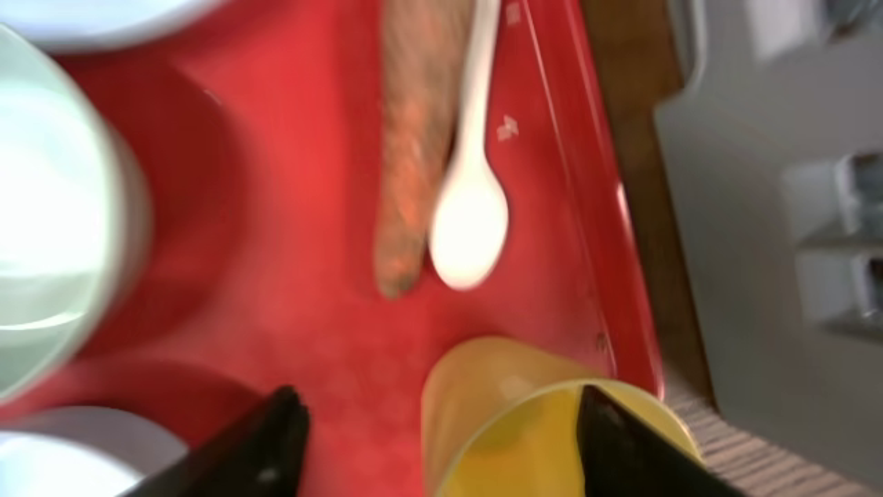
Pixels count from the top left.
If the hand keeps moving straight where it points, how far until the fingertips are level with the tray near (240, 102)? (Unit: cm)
Approx. 10.6 centimeters.
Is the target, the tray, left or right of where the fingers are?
Left.
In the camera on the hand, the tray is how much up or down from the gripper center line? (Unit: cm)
Up by 4.8 centimeters.
